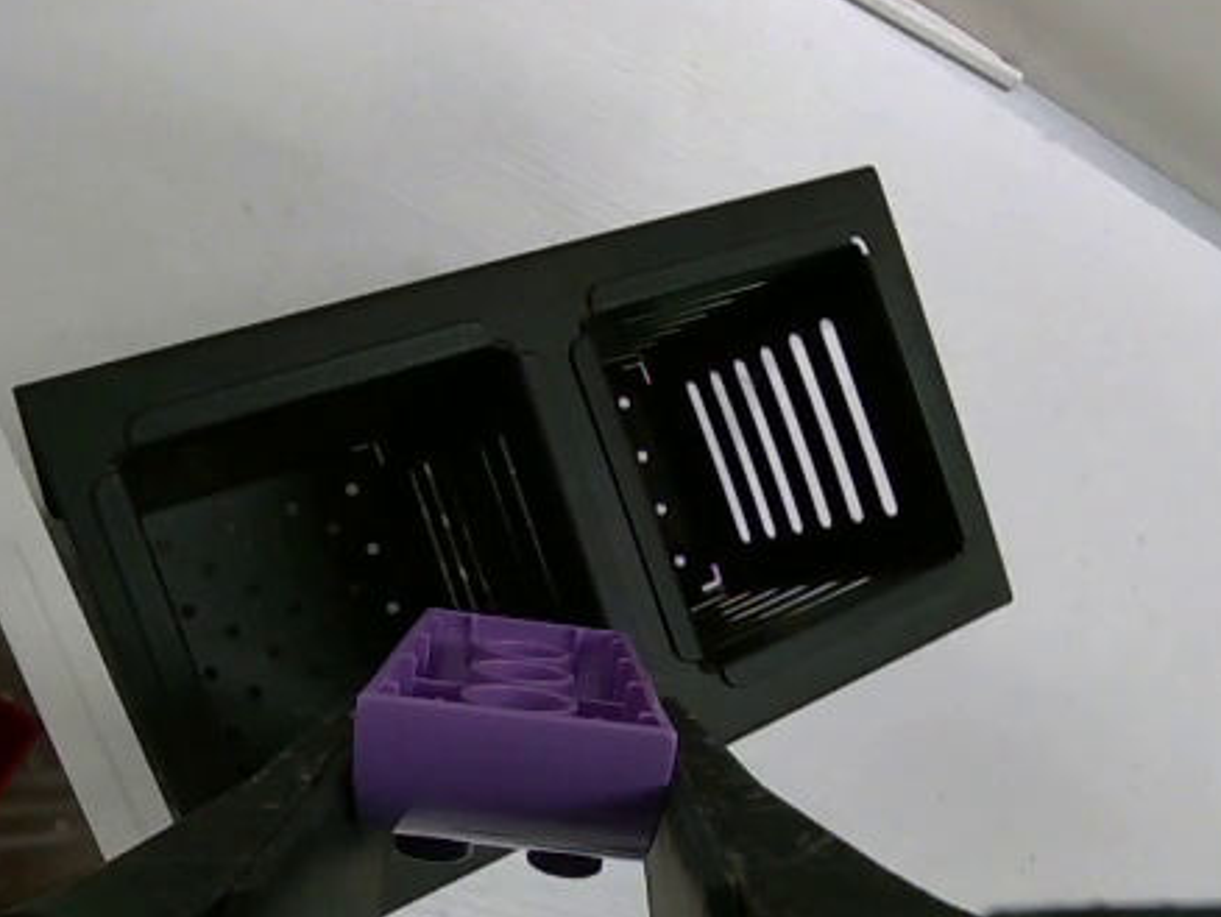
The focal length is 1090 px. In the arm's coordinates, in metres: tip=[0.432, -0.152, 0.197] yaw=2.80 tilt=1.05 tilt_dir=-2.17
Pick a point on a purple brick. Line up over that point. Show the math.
Purple brick: at (505, 731)
Where the gripper would land: (511, 719)
Gap right in the image ≈ -0.012 m
Gap up in the image ≈ -0.001 m
Image right, in the arm's axes = (cos(yaw), sin(yaw)) = (cos(2.80), sin(2.80)) = (-0.942, 0.335)
Image up, in the arm's axes = (-sin(yaw), cos(yaw)) = (-0.335, -0.942)
Move = gap right * image right + gap up * image up = -0.012 * (-0.942, 0.335) + (-0.001) * (-0.335, -0.942) = (0.012, -0.003) m
Goal = tip + move = (0.432, -0.152) + (0.012, -0.003) = (0.444, -0.155) m
Length of the move = sqrt(0.012^2 + (-0.003)^2) = 0.012 m
Lined up before moving (within 0.02 m)? 0.012 < 0.02, so yes
